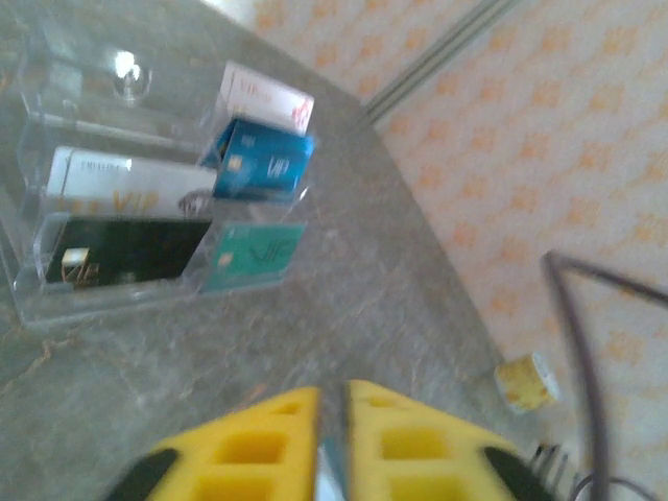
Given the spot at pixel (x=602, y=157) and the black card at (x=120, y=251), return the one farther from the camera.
The spot at pixel (x=602, y=157)
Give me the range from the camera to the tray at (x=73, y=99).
Approximately 20.2 centimetres
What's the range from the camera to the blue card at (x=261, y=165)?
Approximately 29.5 centimetres
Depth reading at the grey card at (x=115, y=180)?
Approximately 20.4 centimetres
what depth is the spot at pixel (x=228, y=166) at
Approximately 27.2 centimetres
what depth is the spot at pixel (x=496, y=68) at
Approximately 76.8 centimetres
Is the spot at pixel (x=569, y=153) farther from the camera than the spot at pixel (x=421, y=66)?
No
